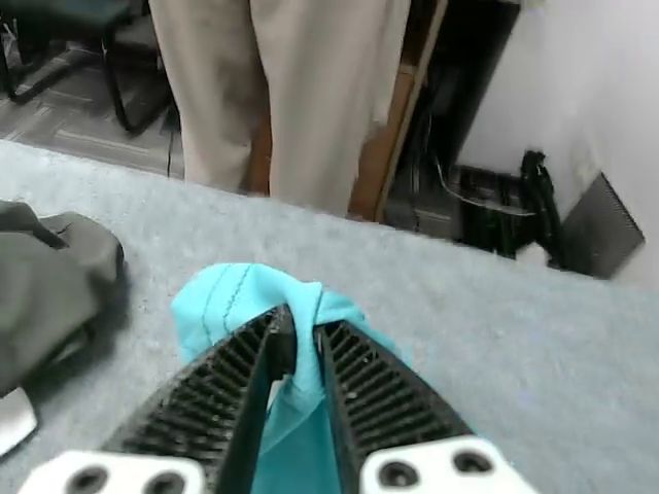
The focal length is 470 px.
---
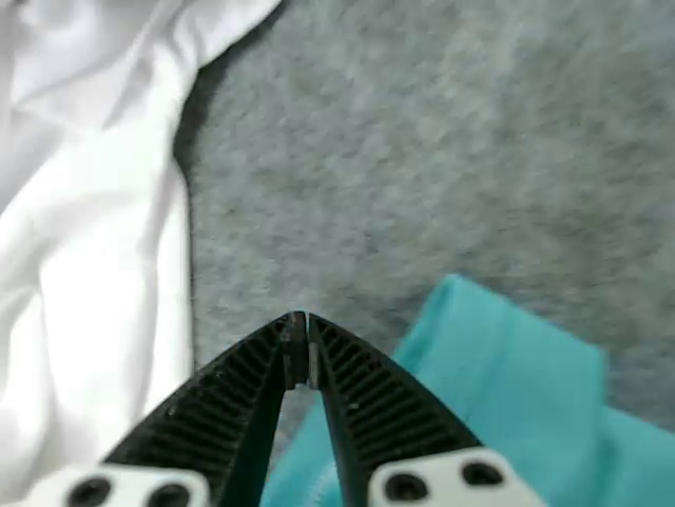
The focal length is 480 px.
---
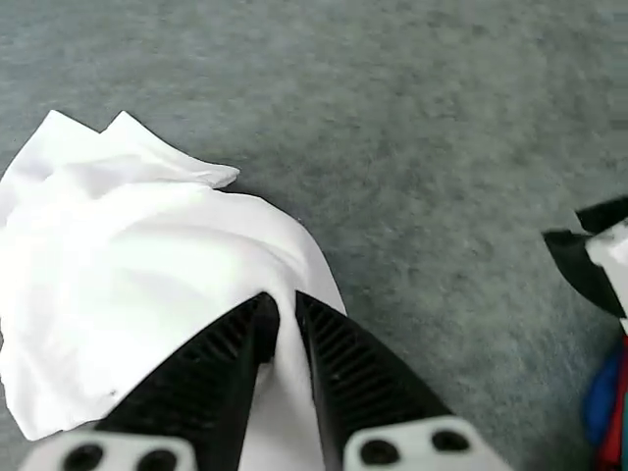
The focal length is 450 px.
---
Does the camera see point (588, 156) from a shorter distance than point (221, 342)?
nope
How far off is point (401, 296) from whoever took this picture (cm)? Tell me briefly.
Maybe 30.7 centimetres.
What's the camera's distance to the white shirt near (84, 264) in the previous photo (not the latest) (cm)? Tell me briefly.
Around 13.7 centimetres.
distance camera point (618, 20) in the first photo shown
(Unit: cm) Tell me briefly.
91.9 centimetres from the camera.
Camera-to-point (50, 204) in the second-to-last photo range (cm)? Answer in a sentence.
The depth is 13.1 centimetres.
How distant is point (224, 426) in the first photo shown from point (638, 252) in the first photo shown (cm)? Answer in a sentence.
I'd say 99.7 centimetres.
